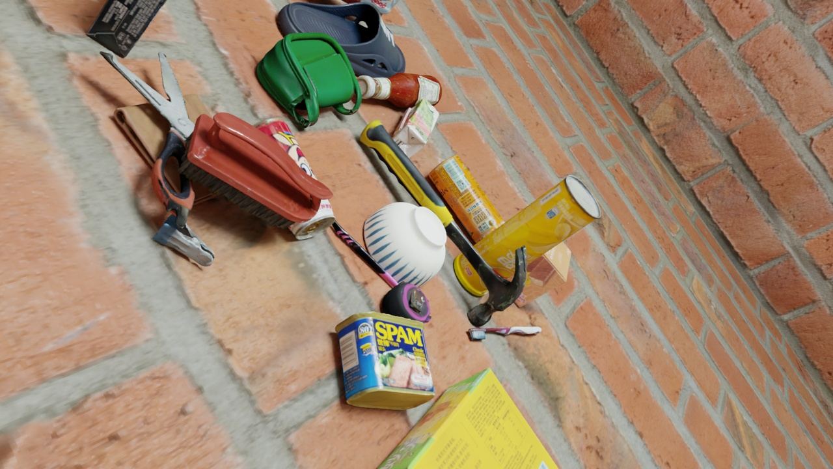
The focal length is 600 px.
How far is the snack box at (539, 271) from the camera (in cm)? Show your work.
Edge pixels: (514, 302), (569, 268)
Actual size: about 10.3 cm
Apparent size = sqrt((569 - 514)^2 + (302 - 268)^2) = 65 px
Depth = focal length * actual size / apparent size = 600 * 10.3 / 65 = 95.1 cm
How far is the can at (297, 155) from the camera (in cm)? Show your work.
Edge pixels: (274, 118), (311, 237)
Actual size: about 14.0 cm
Apparent size = sqrt((311 - 274)^2 + (237 - 118)^2) = 125 px
Depth = focal length * actual size / apparent size = 600 * 14.0 / 125 = 67.2 cm
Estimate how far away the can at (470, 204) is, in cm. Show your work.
Edge pixels: (440, 163), (490, 232)
Actual size: about 13.7 cm
Apparent size = sqrt((490 - 440)^2 + (232 - 163)^2) = 85 px
Depth = focal length * actual size / apparent size = 600 * 13.7 / 85 = 96.7 cm
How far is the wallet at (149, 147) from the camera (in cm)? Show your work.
Edge pixels: (194, 94), (194, 202)
Actual size: about 11.2 cm
Apparent size = 202 - 94 = 108 px
Depth = focal length * actual size / apparent size = 600 * 11.2 / 108 = 62.2 cm
